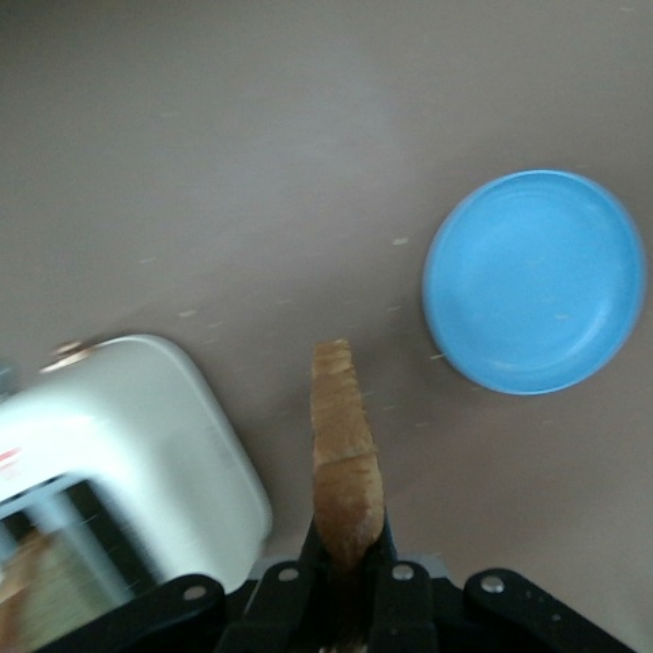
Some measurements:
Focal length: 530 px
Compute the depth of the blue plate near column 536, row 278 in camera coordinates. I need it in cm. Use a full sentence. Looking through the camera, the blue plate near column 536, row 278 is about 48 centimetres away.
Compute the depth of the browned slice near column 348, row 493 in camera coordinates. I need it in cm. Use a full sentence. Looking through the camera, the browned slice near column 348, row 493 is about 13 centimetres away.
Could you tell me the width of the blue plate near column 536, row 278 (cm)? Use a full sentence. The width of the blue plate near column 536, row 278 is 21 centimetres.
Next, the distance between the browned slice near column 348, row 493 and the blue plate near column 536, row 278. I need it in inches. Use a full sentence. As the crow flies, the browned slice near column 348, row 493 to the blue plate near column 536, row 278 is 16 inches.
